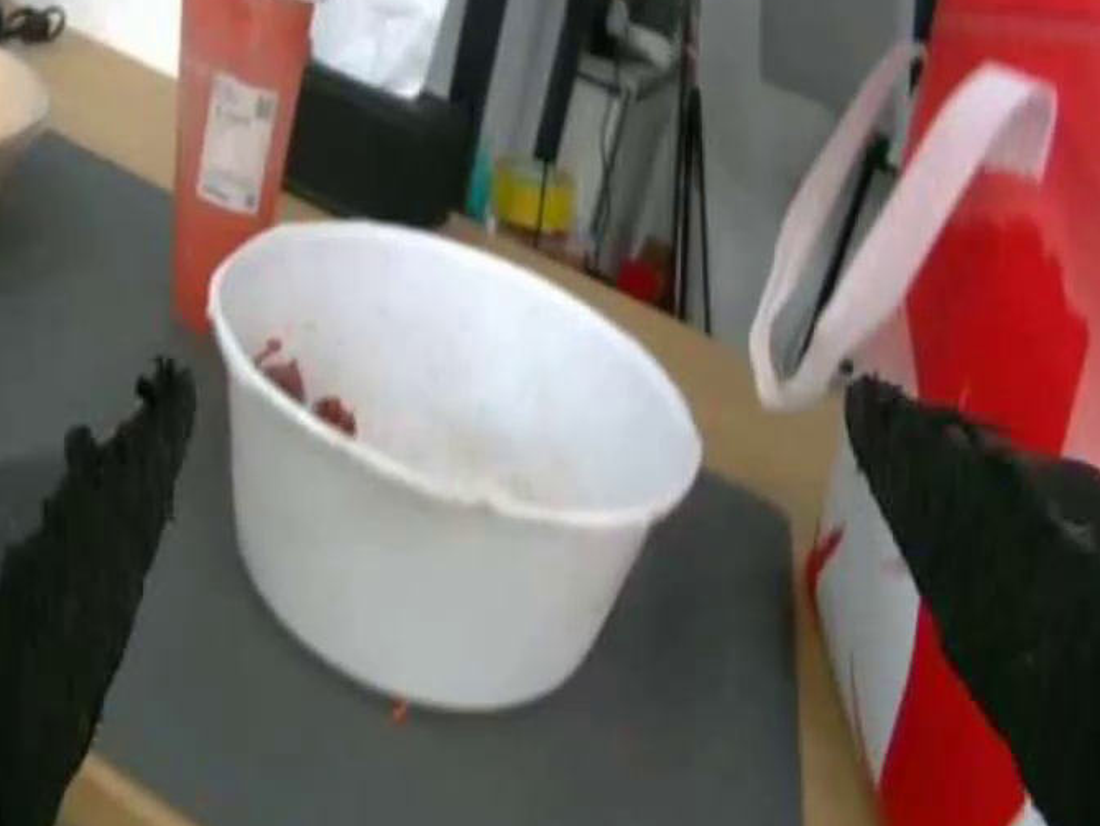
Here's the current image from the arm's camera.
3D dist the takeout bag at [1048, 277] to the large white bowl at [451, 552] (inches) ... 8.3
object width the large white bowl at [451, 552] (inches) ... 7.3
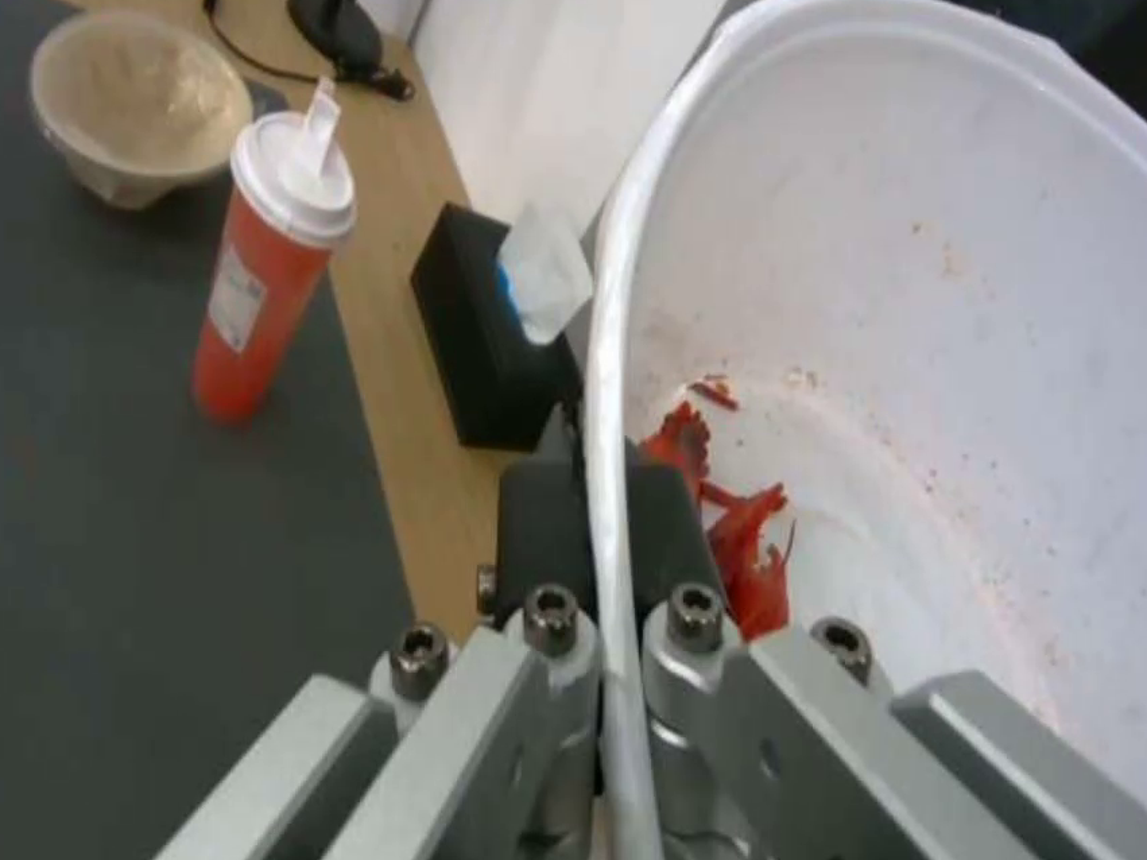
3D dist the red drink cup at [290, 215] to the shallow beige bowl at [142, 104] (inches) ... 12.8
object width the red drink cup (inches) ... 3.0
